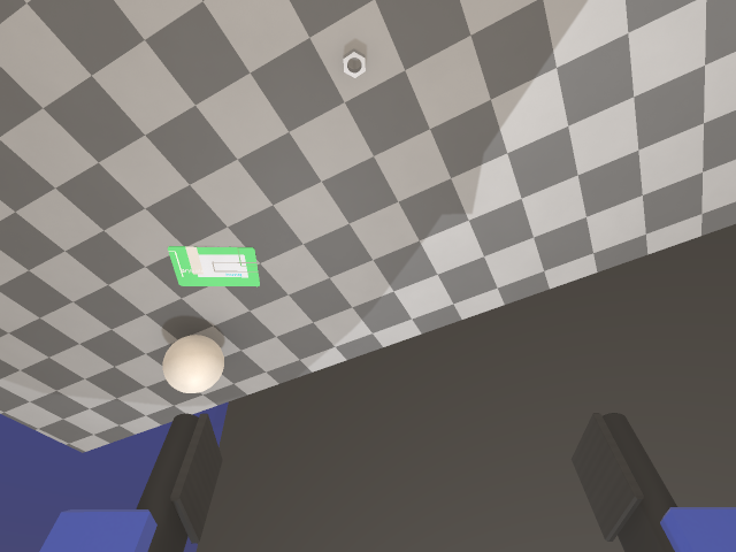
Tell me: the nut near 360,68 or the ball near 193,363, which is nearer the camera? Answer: The nut.
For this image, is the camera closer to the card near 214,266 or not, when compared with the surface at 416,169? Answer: No.
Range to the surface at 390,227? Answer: 436 millimetres.
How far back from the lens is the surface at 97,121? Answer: 354 millimetres.
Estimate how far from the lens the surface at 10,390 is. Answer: 588 millimetres.
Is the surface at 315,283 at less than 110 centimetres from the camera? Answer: Yes.
